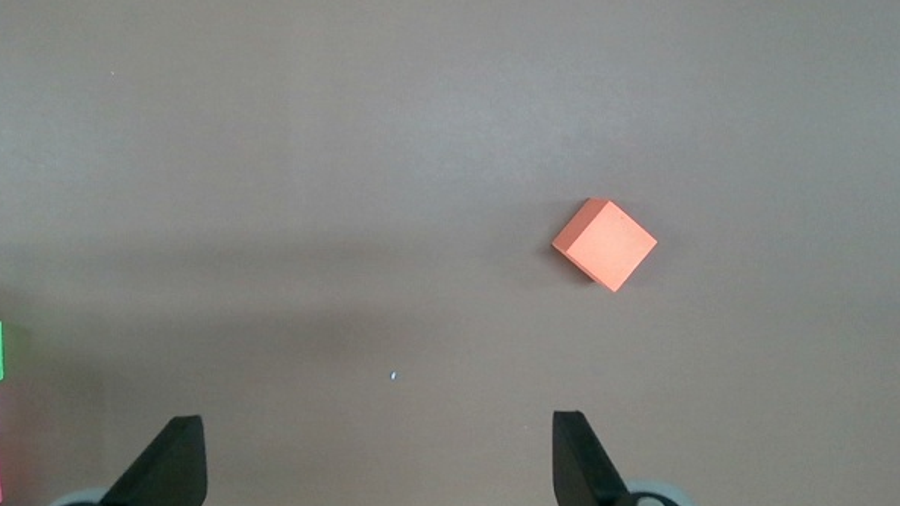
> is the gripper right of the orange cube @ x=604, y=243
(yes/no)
No
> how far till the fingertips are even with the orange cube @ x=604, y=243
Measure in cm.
About 36.5 cm
